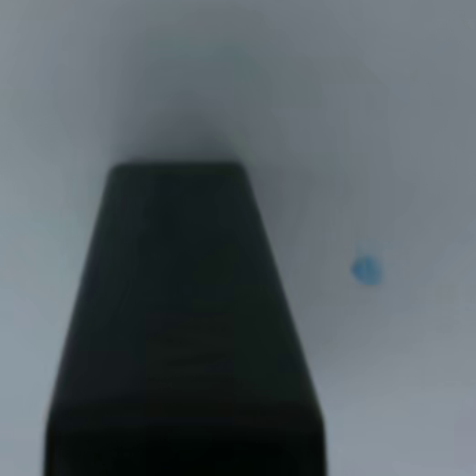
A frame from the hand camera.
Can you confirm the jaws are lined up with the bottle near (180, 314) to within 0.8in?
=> Yes.
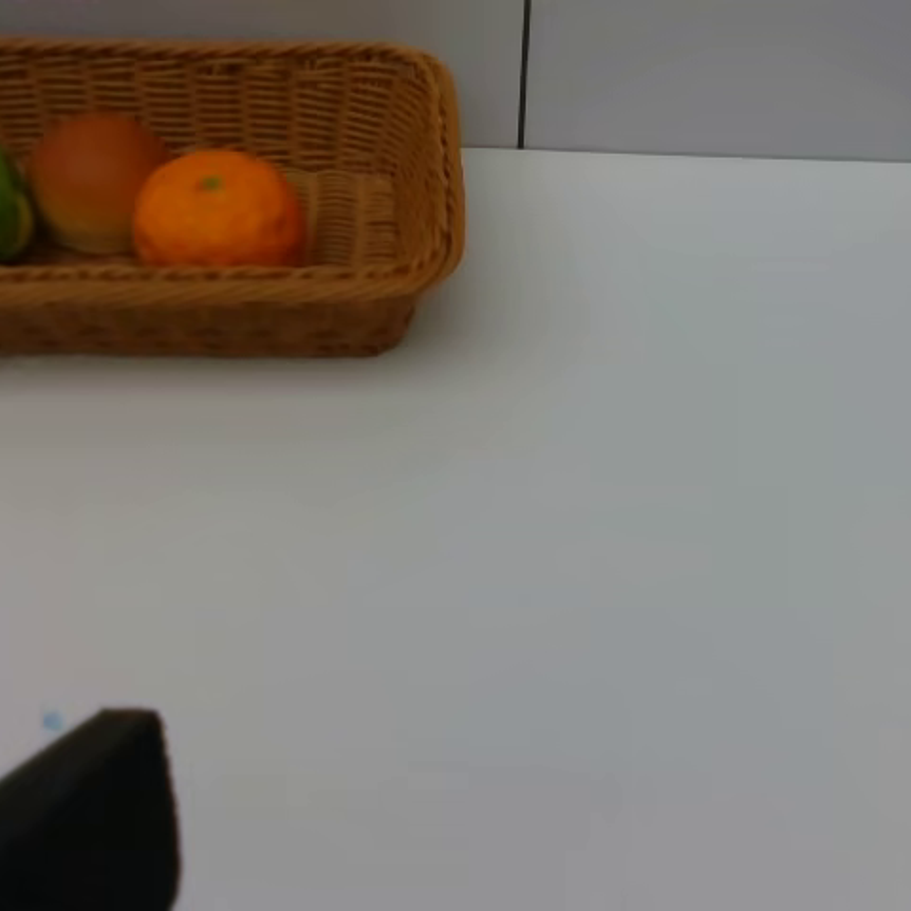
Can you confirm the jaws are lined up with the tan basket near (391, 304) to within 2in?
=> No.
